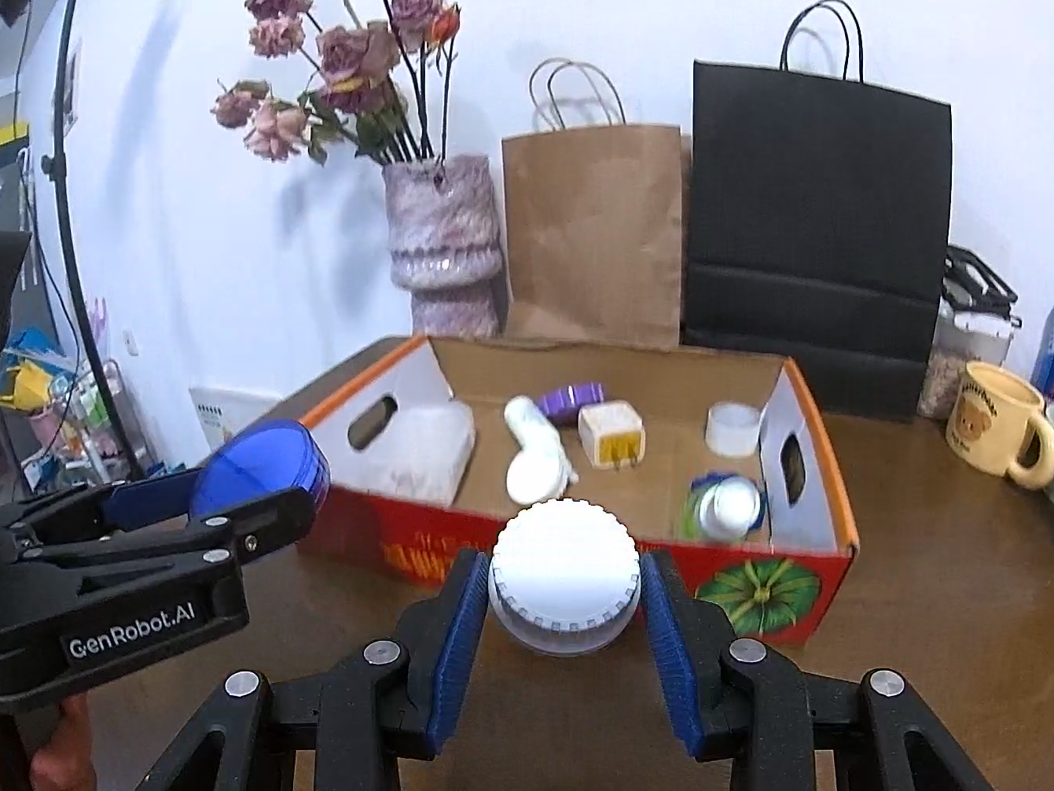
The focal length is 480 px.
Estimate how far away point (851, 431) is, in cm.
39.6
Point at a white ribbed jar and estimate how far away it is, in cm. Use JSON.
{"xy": [566, 574], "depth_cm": 11.2}
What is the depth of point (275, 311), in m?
0.747
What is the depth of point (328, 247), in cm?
64.9
